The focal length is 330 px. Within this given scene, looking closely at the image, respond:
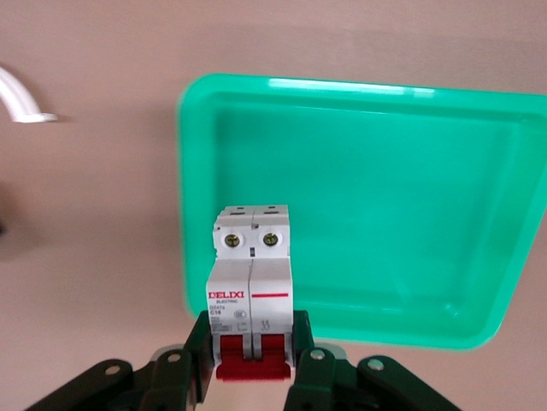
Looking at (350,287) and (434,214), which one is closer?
(434,214)

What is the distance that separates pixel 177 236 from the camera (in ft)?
1.19

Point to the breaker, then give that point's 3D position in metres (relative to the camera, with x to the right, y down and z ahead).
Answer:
[253,287], at (-0.009, 0.033, 0.137)

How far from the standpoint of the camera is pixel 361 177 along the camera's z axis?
12.73 inches

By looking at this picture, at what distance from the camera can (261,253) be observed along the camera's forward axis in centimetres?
15.5

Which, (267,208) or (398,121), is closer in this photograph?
(267,208)

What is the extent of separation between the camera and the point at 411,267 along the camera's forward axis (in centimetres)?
35.5

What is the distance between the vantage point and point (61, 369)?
446 mm

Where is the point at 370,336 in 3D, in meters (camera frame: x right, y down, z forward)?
(0.104, 0.142, 0.359)

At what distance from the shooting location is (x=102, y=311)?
1.327 feet

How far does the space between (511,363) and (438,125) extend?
1.010ft

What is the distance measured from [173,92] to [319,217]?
18.6 cm

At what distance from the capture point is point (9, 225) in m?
0.37

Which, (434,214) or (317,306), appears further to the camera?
(317,306)

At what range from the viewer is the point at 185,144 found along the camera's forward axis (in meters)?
0.30

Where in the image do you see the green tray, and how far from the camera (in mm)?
(385, 215), 335 mm

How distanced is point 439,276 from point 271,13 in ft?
1.02

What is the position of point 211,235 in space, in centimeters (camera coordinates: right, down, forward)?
(-6.7, 3.0, 34.8)

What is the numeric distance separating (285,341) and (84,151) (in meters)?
0.30
